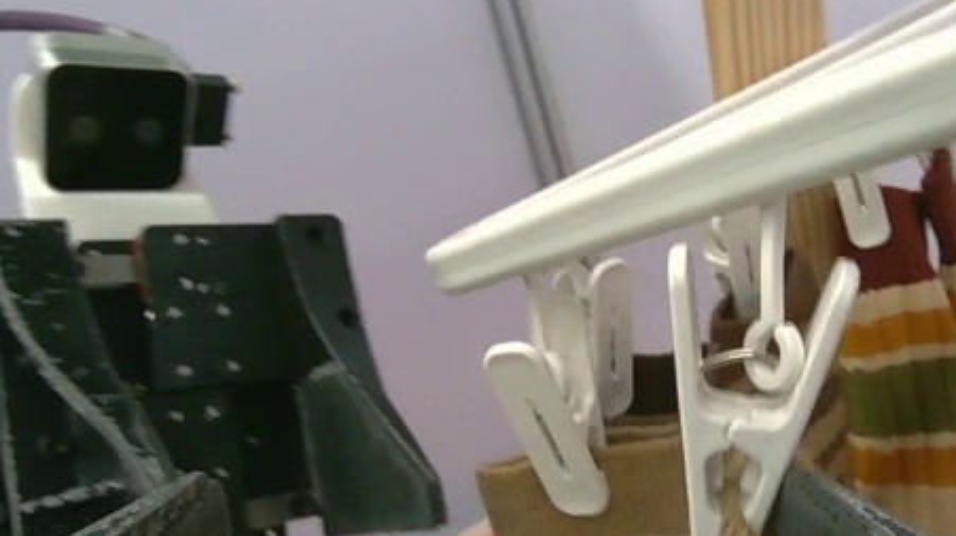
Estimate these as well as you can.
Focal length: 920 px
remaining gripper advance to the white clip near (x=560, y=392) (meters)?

0.051 meters

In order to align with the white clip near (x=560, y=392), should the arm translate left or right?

right

